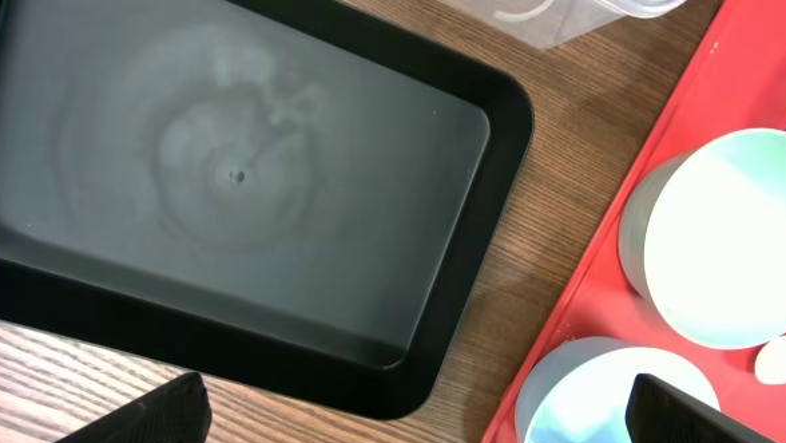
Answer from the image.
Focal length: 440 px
Which side edge of the frame is the white cup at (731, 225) farthest from: right or left? Return JSON.

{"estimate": "left"}

Suppose the white cup is slid to the left in the camera's view while the gripper stays still. Relative to the gripper, is the white cup moving away from it or toward it? Return JSON.

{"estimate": "toward it"}

Trimming one side off the image so that the red tray at (773, 48) stays in, which side goes, the right or left? Return JSON.

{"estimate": "left"}

